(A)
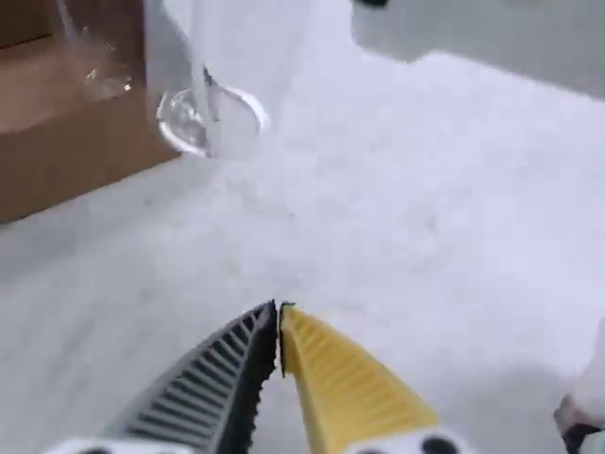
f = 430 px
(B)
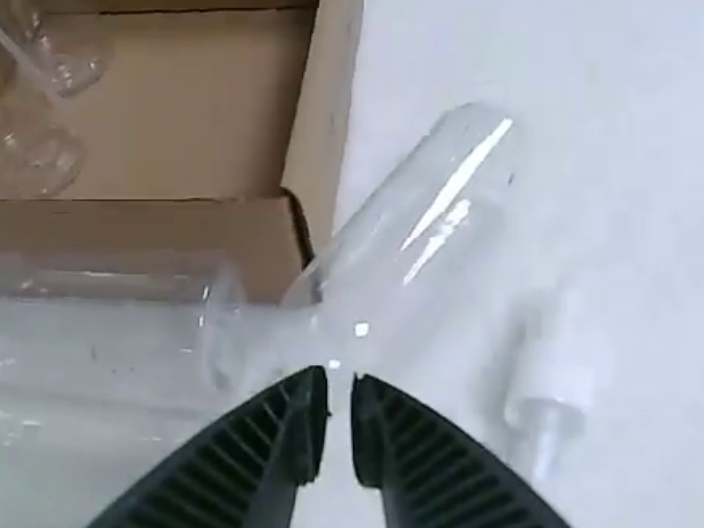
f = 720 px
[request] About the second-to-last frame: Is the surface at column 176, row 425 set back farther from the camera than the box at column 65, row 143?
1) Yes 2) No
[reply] 2
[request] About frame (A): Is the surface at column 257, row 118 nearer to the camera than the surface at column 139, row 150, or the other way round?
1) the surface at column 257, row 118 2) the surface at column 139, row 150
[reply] 2
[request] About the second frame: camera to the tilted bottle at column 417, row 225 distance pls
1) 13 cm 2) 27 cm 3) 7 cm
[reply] 2
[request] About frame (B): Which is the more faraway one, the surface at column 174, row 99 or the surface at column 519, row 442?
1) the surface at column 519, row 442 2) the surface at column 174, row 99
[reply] 2
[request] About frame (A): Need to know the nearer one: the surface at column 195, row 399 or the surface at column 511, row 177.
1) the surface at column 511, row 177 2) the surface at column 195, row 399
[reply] 2
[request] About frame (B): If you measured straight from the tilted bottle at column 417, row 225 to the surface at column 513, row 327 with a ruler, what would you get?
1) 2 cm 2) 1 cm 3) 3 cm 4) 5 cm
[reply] 4
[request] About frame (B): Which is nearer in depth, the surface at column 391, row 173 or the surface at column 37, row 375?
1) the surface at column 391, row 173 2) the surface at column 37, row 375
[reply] 2
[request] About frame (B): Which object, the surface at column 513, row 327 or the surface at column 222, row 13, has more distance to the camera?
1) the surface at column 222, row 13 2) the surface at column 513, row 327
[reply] 1
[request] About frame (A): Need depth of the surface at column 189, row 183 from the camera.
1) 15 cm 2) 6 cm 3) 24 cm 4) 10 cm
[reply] 3
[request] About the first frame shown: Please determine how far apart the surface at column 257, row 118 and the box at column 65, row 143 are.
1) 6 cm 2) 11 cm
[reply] 2
